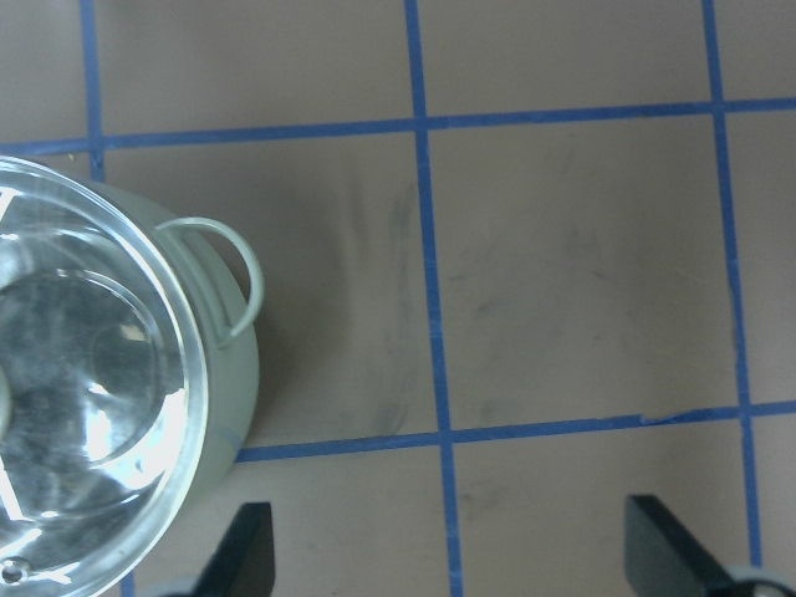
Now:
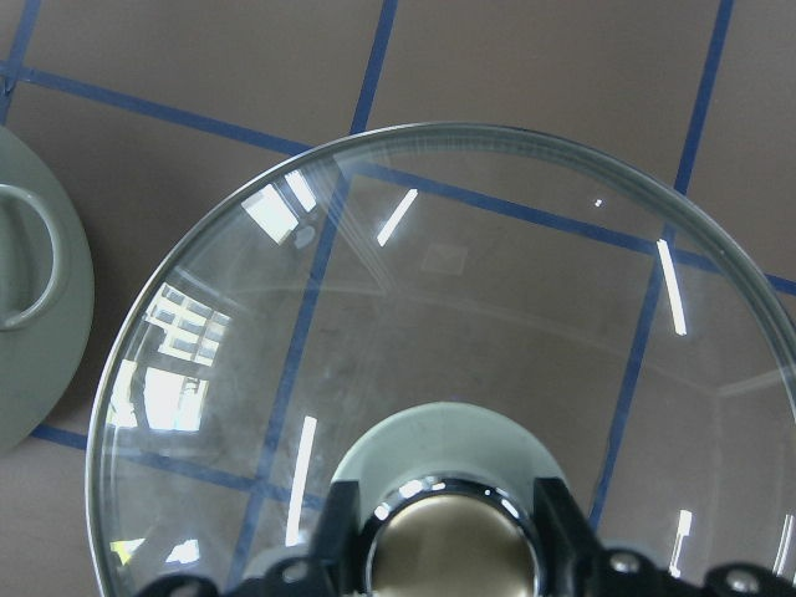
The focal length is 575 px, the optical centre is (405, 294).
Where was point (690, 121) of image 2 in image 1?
out of view
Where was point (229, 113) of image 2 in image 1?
[302, 115]
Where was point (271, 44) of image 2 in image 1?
[317, 41]
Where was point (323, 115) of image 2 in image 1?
[385, 88]
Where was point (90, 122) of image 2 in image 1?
[182, 165]
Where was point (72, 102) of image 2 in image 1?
[160, 153]
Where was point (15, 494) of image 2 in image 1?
[232, 518]
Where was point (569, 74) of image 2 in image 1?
out of view
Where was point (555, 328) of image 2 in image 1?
[652, 204]
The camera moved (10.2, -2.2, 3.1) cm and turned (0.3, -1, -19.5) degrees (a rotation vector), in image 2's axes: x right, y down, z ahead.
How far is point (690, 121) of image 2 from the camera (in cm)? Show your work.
In image 1: out of view, so can't triangulate
Depth ≈ 41.5 cm
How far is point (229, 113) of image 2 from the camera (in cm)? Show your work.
In image 1: (302, 115)
Lens distortion: small
Without the rotation = (302, 115) rotated by (-0.3, 1, 19.5) degrees = (377, 96)
Disparity in x = 377 − 229 = 148 px
Pixels from centre = 377 − 405 = -28 px
Depth = (focal length × move right − pixels from centre × move ahead) / disparity = (575 × 10.2 − (-28) × 3.1) / 148 = (5865 − (-86.8)) / 148 = 5951.8 / 148 = 40.2 cm
